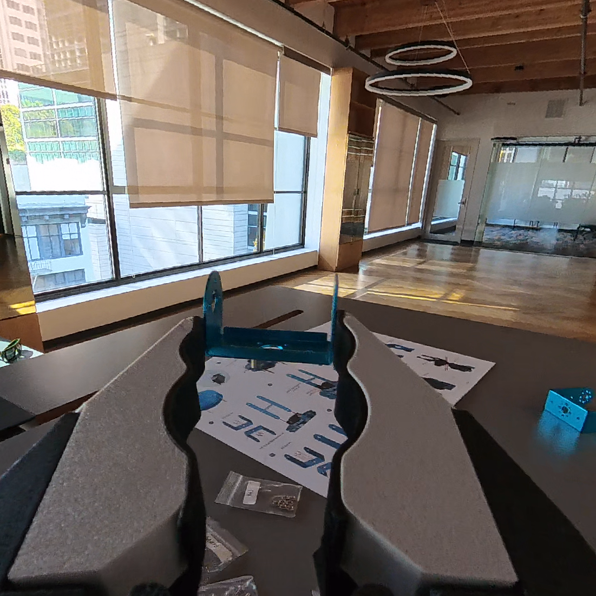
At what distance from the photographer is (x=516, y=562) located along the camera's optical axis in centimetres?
6.1

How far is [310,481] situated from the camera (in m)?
0.358

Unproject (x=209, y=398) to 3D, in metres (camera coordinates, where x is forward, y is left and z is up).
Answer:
(0.485, 0.105, -0.122)

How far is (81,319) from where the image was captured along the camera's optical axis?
3.599 metres

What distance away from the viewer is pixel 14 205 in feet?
8.856

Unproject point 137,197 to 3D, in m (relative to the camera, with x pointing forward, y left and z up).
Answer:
(4.099, 1.509, 0.856)

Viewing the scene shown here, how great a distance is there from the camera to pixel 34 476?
72 mm

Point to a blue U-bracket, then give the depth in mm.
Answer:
(267, 333), 150 mm

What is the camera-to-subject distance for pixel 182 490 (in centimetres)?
7.0

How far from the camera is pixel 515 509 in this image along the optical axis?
70mm

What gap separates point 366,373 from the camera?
10.3 cm
